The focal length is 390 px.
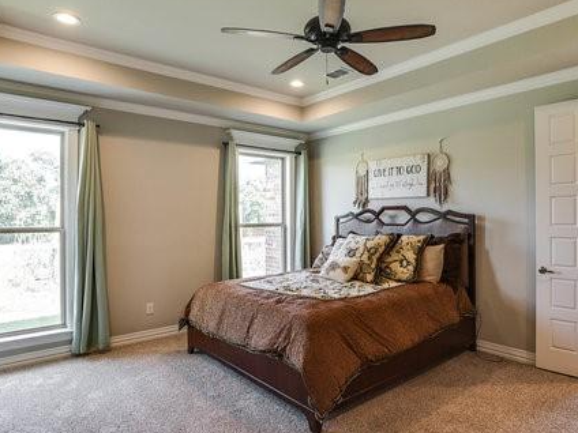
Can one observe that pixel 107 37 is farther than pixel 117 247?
No

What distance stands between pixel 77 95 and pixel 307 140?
288 cm

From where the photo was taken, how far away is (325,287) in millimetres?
3453

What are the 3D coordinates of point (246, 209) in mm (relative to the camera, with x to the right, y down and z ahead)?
(-544, -93, 5215)

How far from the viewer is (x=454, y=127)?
400cm

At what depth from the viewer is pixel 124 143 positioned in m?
4.27

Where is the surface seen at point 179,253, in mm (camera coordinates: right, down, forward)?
(-1237, 434, 4592)

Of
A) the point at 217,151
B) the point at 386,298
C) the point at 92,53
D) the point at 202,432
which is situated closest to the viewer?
the point at 202,432

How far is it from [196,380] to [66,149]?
2.56 m

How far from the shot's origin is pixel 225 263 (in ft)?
15.6

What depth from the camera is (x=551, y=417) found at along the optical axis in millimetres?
2417

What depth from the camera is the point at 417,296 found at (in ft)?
10.7

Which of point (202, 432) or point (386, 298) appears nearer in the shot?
point (202, 432)

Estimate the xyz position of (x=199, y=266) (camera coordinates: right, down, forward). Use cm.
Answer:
(-104, 60, 474)

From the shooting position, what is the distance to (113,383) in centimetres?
323

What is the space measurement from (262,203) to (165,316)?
6.18 feet

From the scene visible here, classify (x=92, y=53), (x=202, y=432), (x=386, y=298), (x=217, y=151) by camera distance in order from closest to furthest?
(x=202, y=432) < (x=386, y=298) < (x=92, y=53) < (x=217, y=151)

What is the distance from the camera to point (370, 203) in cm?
487

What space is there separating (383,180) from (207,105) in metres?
2.16

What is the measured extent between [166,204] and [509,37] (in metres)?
3.65

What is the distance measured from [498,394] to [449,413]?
21.3 inches

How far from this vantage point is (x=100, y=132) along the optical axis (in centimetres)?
412

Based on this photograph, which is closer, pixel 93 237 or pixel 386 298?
pixel 386 298
